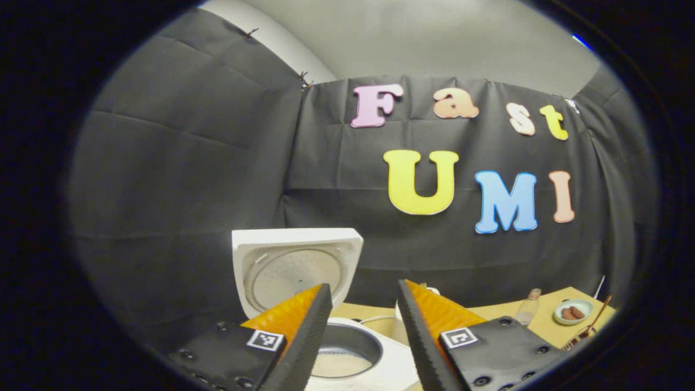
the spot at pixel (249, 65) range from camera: 72 cm
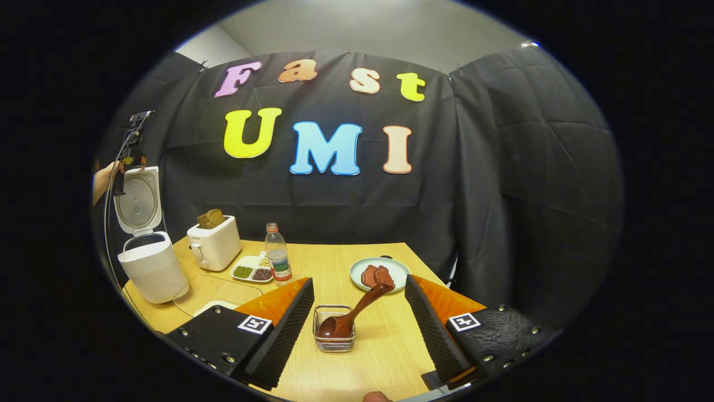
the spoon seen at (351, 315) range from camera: 25 cm
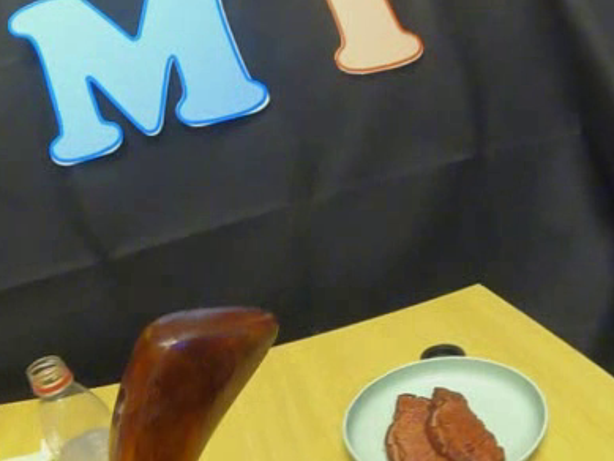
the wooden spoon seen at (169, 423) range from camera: 9 cm
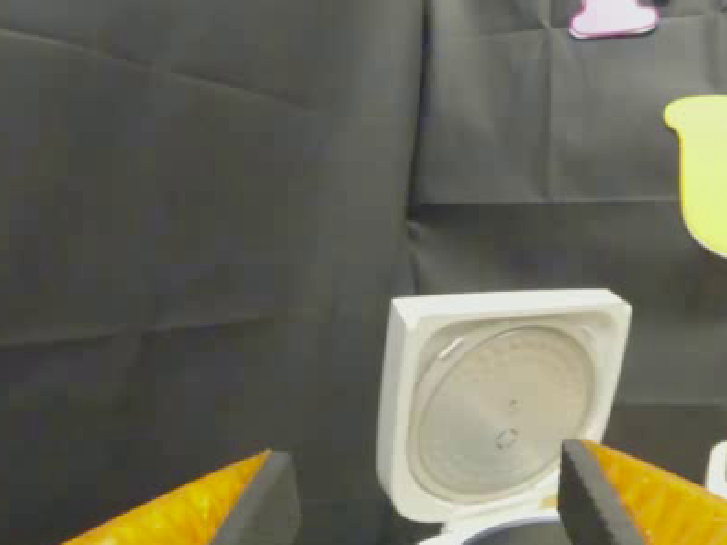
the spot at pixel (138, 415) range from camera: 76 cm
